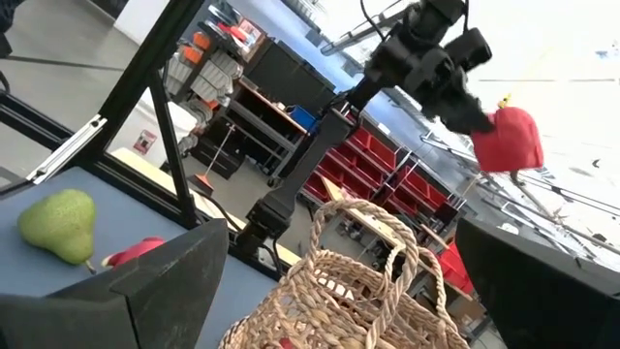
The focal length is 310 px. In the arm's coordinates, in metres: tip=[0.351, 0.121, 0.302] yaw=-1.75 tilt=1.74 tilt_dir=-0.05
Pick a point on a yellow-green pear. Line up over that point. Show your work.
Yellow-green pear: pixel (56, 222)
Where the gripper would land: below the image
Gap right in the image ≈ -0.210 m
Gap up in the image ≈ 0.252 m
Image right, in the arm's axes = (cos(yaw), sin(yaw)) = (cos(-1.75), sin(-1.75)) = (-0.178, -0.984)
Image up, in the arm's axes = (-sin(yaw), cos(yaw)) = (0.984, -0.178)
Move = gap right · image right + gap up · image up = -0.210 · (-0.178, -0.984) + 0.252 · (0.984, -0.178) = (0.285, 0.162) m
New position = tip + move = (0.351, 0.121) + (0.285, 0.162) = (0.636, 0.283) m
Distance to move = √(0.285² + 0.162²) = 0.328 m
Lined up before moving (within 0.02 m)? 0.328 ≥ 0.02, so no
